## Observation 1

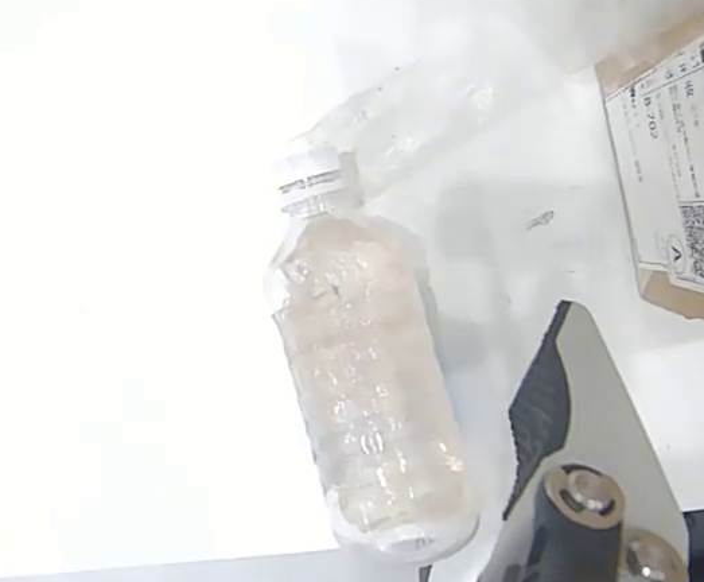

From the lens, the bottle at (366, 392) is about 29 cm away.
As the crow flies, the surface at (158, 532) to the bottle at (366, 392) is 15 cm.
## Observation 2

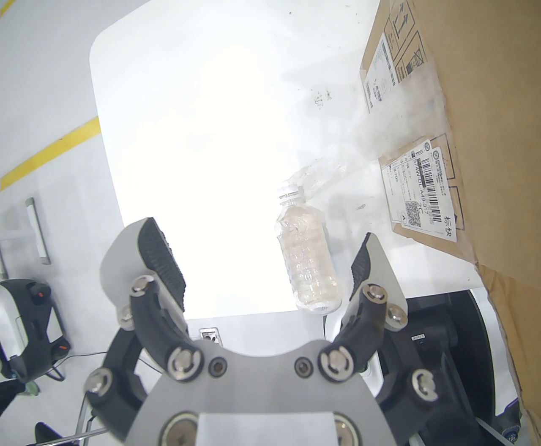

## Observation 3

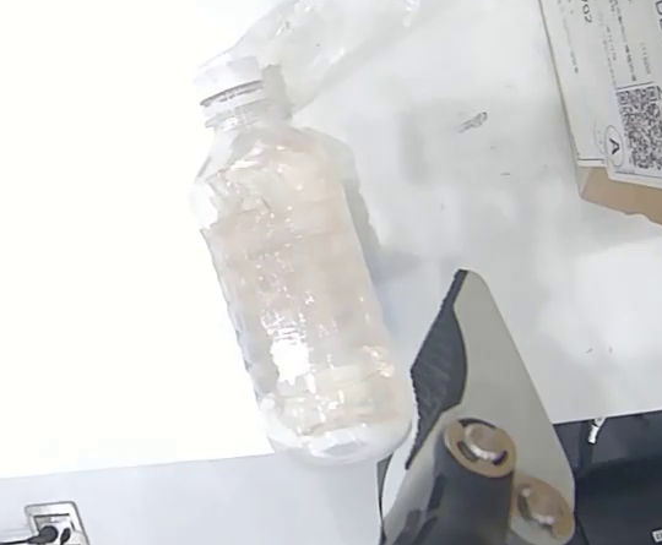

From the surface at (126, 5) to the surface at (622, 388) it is 30 cm.
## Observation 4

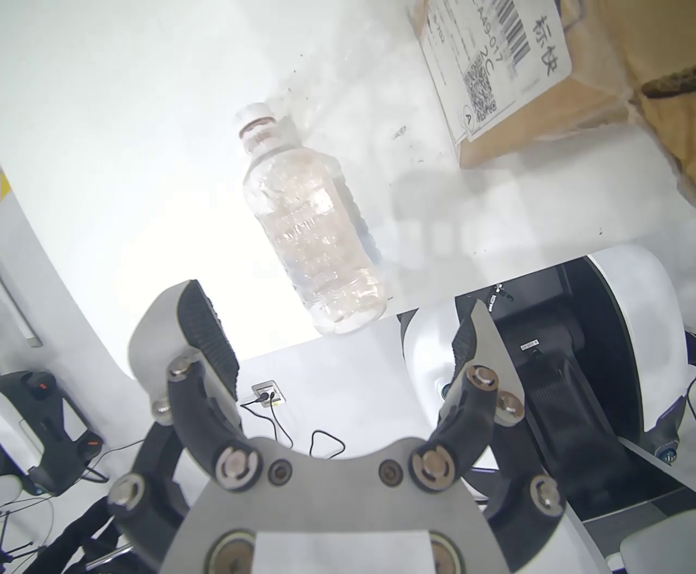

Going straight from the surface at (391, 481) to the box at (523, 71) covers 14 cm.
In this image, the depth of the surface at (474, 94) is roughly 13 cm.
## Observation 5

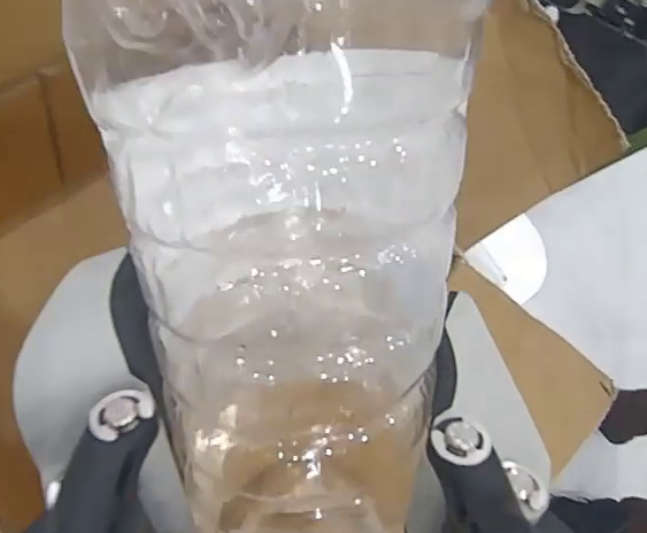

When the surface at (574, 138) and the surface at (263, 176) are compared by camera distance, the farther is the surface at (574, 138).
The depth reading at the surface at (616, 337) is 144 cm.
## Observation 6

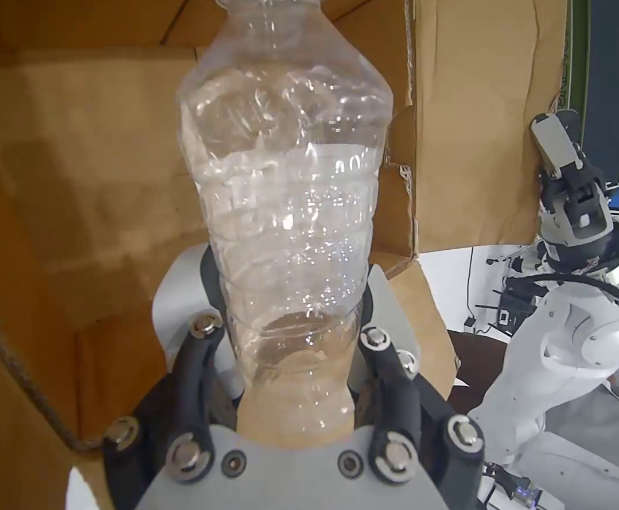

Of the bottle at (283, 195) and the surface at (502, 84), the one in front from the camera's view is the bottle at (283, 195).
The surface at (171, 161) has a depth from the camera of 26 cm.
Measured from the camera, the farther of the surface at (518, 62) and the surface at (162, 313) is the surface at (518, 62).
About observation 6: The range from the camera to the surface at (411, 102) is 23 cm.
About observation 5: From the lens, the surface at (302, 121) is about 8 cm away.
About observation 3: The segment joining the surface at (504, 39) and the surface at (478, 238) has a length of 9 cm.
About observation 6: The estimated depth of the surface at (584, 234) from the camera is 24 cm.
